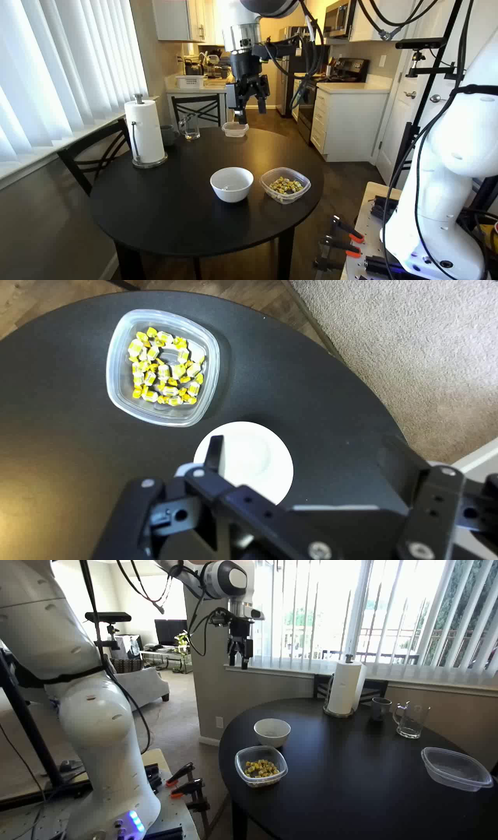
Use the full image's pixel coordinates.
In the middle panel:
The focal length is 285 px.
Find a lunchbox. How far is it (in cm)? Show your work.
Location: (213, 370)
Edges: (107, 354), (217, 382)
Apparent span = √((217 − 107)² + (382 − 354)²) = 114 px
Actual span ≈ 18.8 cm
Distance = focal length × actual span ÷ apparent span = 285 × 18.8 ÷ 114 = 47.0 cm
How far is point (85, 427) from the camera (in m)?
0.55
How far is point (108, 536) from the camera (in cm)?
8.4
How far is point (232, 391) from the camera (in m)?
0.51
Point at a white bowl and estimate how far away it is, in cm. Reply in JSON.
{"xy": [257, 451], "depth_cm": 50.8}
